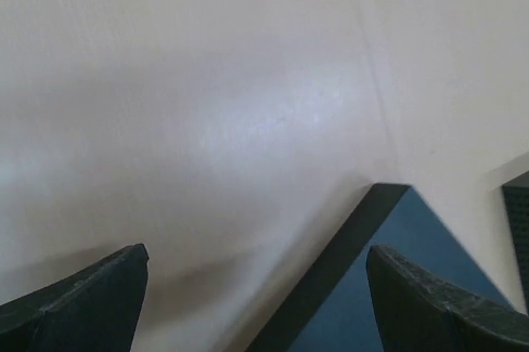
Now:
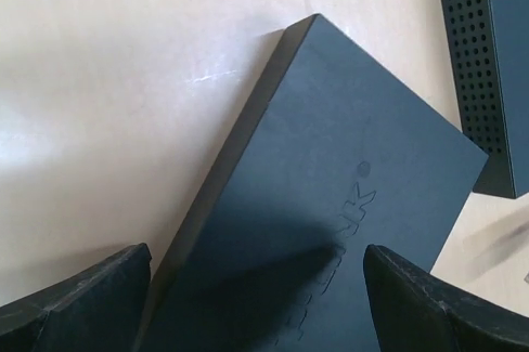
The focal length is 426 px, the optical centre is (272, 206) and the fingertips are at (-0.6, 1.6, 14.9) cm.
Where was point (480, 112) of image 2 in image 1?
out of view
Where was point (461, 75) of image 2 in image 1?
[521, 258]
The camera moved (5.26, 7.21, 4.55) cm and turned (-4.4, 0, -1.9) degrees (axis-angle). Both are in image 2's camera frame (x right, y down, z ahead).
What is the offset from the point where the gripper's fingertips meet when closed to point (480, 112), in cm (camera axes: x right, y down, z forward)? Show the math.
Same point in image 1: out of view, so can't triangulate
Estimated depth: about 19.2 cm
Right of the camera = (x - centre x) * depth / focal length = (480 - 272) * 19.2 / 426 = 9.4 cm
Down from the camera = (y - centre y) * depth / focal length = (112 - 206) * 19.2 / 426 = -4.2 cm
From the fingertips = (right, down, depth) - fingertips = (9.4, -4.2, 19.2) - (-0.6, 1.6, 14.9) = (10.0, -5.8, 4.3) cm
Would the fingertips close on that exact spot? no
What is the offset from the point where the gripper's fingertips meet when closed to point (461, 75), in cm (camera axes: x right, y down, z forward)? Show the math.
Same point in image 1: (521, 258)
Lens distortion: small
Without the rotation = (521, 258) rotated by (4.4, 0, 1.9) degrees = (518, 233)
Shift in y = 233 - 75 = 158 px
Pixels from centre = 233 - 206 = 27 px
Depth = (focal length * move down - pixels from centre * move ahead) / shift = (426 * 7.21 - 27 * 4.55) / 158 = (3071.46 - 122.85) / 158 = 2948.61 / 158 = 18.7 cm
Right of the camera = (x - centre x) * depth / focal length = (461 - 272) * 18.7 / 426 = 8.3 cm
Down from the camera = (y - centre y) * depth / focal length = (75 - 206) * 18.7 / 426 = -5.8 cm
From the fingertips = (right, down, depth) - fingertips = (8.3, -5.8, 18.7) - (-0.6, 1.6, 14.9) = (8.9, -7.4, 3.8) cm
Would the fingertips close on that exact spot? no
